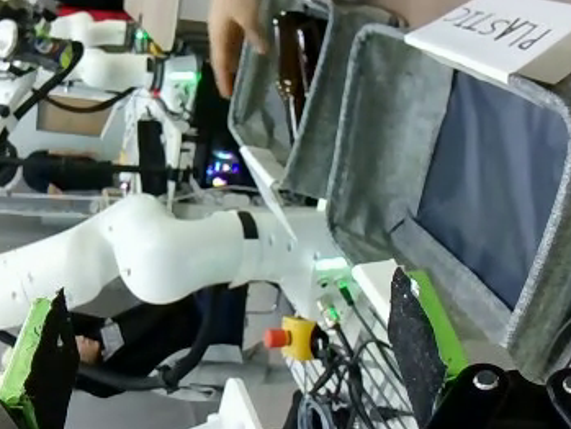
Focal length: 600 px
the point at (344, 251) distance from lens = 552 millimetres
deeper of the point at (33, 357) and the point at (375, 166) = the point at (375, 166)
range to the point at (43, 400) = 123 millimetres
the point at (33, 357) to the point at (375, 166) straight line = 467 millimetres
